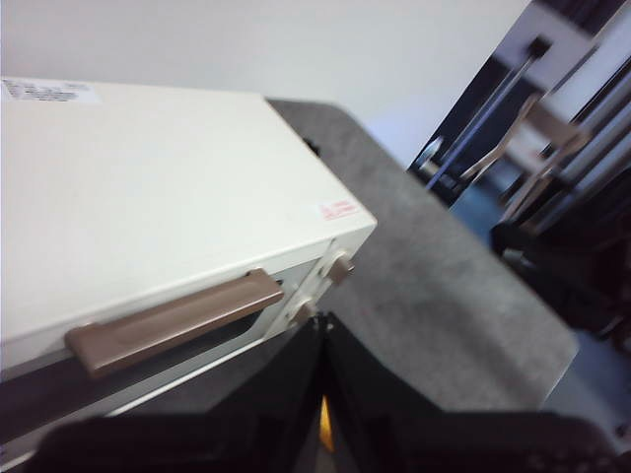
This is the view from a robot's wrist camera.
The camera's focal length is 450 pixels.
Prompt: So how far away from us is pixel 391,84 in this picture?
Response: 1.244 m

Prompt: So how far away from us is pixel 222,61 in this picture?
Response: 0.822 m

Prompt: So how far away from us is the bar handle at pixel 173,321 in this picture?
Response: 0.260 m

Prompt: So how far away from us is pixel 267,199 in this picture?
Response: 0.364 m

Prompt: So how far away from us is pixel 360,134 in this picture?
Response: 1.071 m

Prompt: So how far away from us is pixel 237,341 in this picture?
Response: 0.436 m

